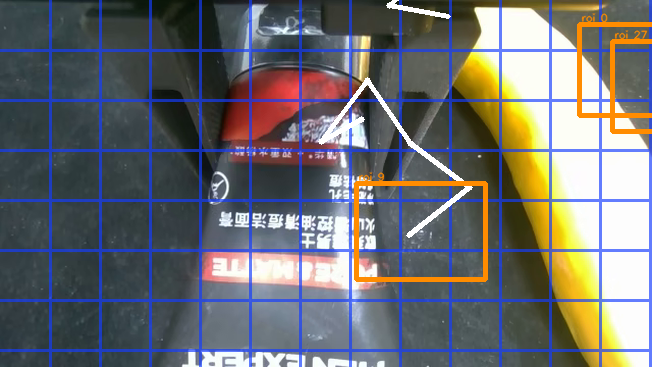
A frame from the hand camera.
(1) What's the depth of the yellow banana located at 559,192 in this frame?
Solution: about 103 mm
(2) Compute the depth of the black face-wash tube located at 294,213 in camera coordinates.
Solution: about 95 mm
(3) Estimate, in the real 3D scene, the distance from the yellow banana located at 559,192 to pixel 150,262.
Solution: about 133 mm
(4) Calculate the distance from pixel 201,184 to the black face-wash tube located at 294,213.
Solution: about 44 mm
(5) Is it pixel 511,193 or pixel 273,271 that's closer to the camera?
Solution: pixel 273,271
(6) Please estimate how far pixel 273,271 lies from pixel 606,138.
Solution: about 108 mm
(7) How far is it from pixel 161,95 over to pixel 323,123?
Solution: about 47 mm
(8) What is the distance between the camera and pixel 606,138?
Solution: about 101 mm
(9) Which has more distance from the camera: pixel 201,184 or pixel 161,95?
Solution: pixel 201,184
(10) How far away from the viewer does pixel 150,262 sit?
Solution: about 107 mm
